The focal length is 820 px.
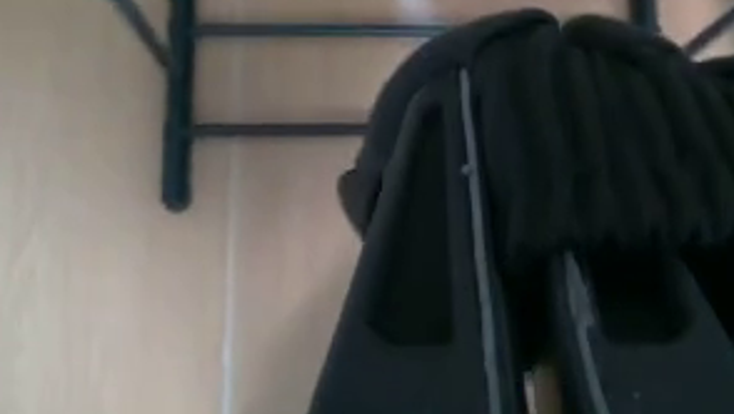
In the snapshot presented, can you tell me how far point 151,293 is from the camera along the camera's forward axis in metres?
1.258

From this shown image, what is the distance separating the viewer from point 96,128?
1303 millimetres

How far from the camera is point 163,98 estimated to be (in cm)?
130.9

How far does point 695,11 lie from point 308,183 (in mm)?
711

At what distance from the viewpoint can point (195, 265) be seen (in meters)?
1.266

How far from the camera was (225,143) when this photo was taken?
4.259ft

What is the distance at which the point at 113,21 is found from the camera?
1.333 m

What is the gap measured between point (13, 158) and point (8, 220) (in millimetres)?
96

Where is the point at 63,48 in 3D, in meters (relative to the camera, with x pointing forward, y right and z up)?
(1.327, -0.478, 0.255)

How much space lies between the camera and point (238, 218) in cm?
127.8

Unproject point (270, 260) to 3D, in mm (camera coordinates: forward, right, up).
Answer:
(1268, -140, -78)

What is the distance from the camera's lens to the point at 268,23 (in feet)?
4.299

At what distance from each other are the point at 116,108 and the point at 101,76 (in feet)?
0.197

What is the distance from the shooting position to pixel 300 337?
1.248 m

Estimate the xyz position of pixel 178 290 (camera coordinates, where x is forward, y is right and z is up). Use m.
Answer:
(1.259, -0.275, -0.120)
